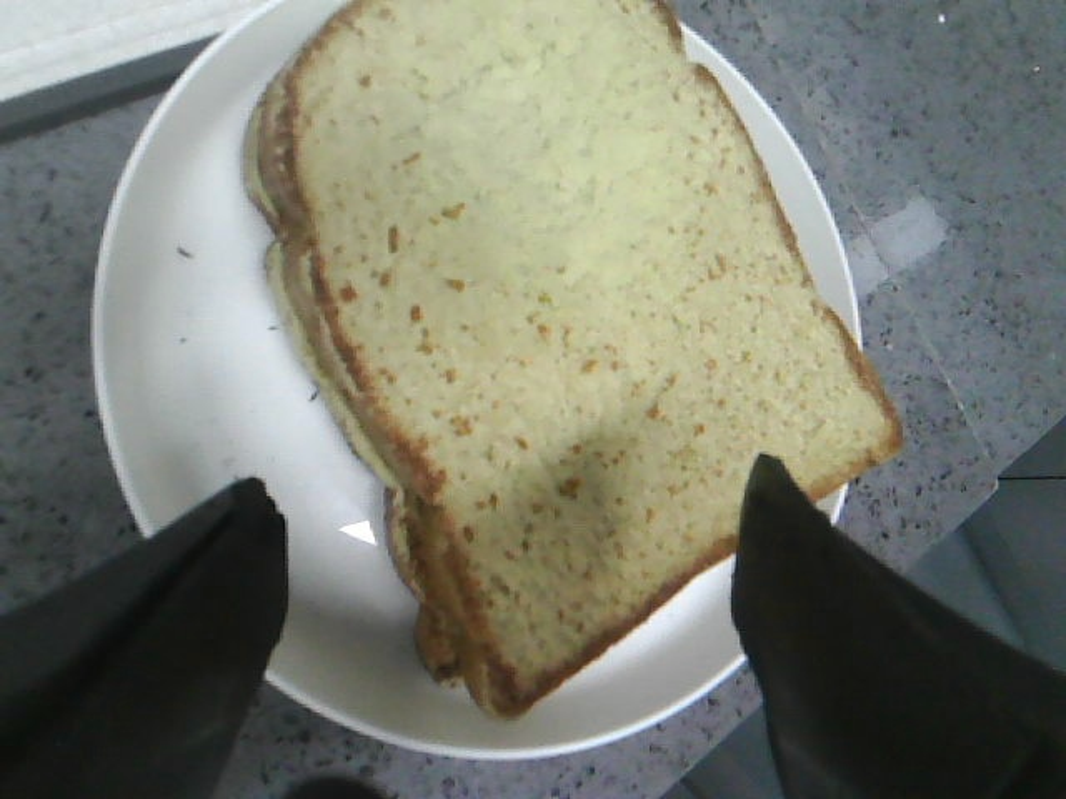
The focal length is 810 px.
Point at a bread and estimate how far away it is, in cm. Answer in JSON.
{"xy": [557, 315], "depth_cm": 16.7}
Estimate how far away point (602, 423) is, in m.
0.167
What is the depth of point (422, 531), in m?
0.159
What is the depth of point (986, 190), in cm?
27.8
